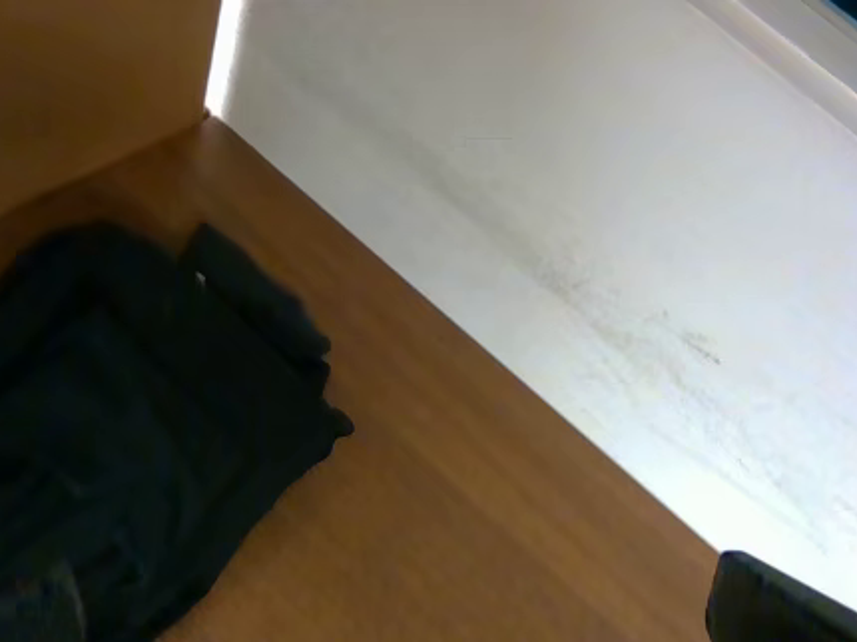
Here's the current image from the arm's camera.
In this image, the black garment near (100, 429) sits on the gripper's left.
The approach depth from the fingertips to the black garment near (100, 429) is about twenty-nine centimetres.
